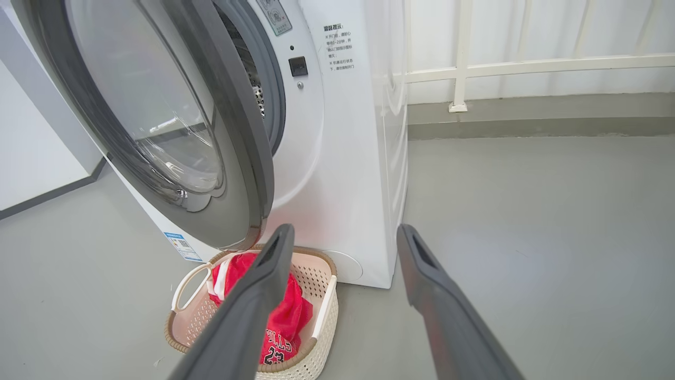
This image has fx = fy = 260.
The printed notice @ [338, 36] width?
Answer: ~33 mm
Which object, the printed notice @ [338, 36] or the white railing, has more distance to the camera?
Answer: the white railing
